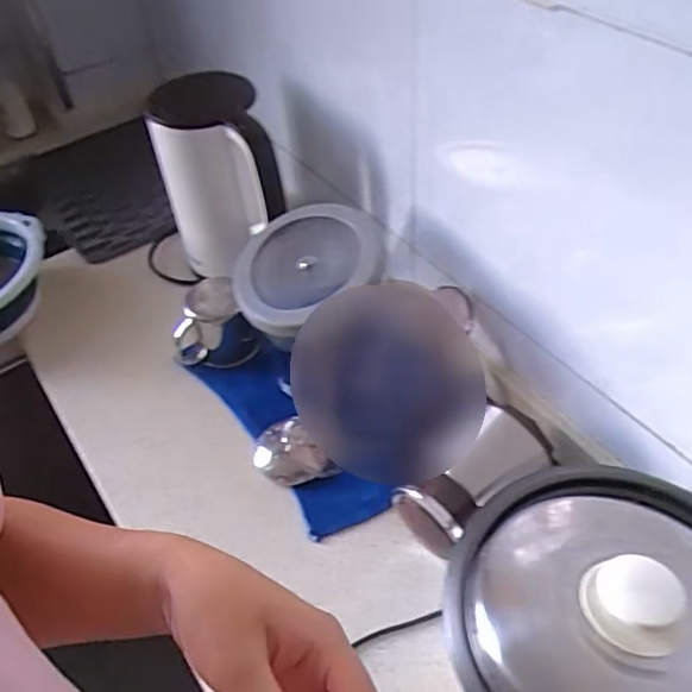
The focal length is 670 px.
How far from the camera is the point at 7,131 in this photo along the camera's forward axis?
1187 millimetres

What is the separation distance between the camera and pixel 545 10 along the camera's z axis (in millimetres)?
459

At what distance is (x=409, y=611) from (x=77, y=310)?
0.592m

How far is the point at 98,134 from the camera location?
1142 millimetres

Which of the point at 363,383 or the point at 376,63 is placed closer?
the point at 363,383

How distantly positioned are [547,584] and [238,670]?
0.268 m

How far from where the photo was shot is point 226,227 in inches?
31.39

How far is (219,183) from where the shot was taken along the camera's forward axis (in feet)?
2.488

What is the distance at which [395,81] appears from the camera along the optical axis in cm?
74.2

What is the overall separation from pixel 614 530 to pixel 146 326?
1.997ft

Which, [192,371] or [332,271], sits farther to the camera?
[192,371]

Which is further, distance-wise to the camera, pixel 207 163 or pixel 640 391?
pixel 207 163

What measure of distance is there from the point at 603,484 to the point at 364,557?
0.228 metres

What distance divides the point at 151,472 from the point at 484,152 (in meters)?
0.517

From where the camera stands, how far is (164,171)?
79.8cm

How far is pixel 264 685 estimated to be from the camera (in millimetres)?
277

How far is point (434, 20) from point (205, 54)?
487 millimetres

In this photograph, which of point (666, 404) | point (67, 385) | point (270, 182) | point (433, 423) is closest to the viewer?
point (666, 404)

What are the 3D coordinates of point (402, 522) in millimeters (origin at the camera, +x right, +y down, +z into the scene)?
(54, 170, 641)

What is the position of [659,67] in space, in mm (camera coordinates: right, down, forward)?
(192, -171, 408)

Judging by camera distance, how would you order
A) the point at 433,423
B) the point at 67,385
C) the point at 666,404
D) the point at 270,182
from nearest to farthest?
the point at 666,404
the point at 433,423
the point at 270,182
the point at 67,385

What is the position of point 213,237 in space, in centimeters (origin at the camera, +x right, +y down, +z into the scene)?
(-16.2, -13.3, 81.6)

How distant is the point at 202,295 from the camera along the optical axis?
0.775 metres
